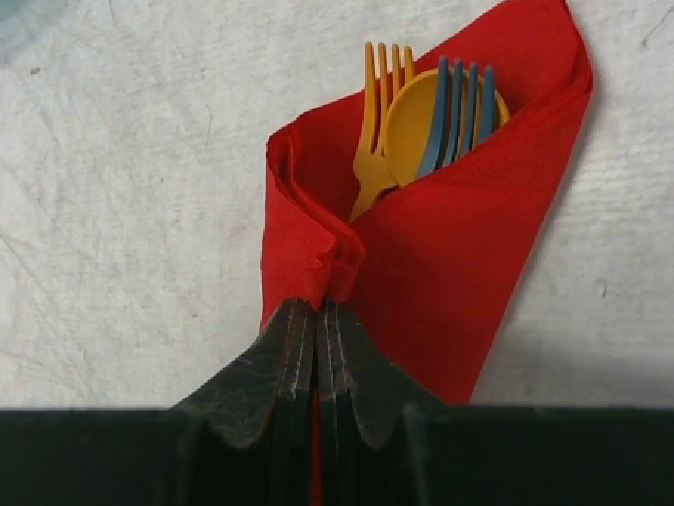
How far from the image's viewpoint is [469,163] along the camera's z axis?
0.172 m

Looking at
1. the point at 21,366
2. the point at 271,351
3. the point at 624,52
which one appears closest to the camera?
the point at 271,351

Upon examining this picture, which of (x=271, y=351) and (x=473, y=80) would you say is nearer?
(x=271, y=351)

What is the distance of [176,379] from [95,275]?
0.258 feet

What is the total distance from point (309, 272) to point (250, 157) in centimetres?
10.4

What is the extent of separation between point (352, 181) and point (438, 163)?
32 millimetres

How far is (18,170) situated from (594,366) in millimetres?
333

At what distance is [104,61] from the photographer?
0.976 feet

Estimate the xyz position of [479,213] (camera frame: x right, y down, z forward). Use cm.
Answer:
(4.2, -1.2, 17.3)

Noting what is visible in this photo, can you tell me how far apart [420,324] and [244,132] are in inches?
4.48

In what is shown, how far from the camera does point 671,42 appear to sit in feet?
0.509

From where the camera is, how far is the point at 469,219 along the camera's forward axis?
174 millimetres

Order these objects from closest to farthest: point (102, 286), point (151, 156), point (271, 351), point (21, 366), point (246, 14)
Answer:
point (271, 351)
point (246, 14)
point (151, 156)
point (102, 286)
point (21, 366)

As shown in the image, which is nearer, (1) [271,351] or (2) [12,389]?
(1) [271,351]

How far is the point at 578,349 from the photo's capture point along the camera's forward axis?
169 millimetres

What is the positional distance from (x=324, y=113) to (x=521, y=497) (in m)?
0.183

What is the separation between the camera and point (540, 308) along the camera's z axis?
17.5cm

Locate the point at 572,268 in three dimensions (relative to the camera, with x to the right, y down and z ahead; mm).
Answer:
(68, 4, 170)

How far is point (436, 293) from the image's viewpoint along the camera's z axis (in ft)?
0.589

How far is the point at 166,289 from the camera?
0.269m

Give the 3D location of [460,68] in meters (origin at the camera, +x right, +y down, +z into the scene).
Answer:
(0.037, -0.054, 0.171)

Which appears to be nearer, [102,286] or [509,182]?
[509,182]

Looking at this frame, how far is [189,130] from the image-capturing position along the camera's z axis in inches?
10.25
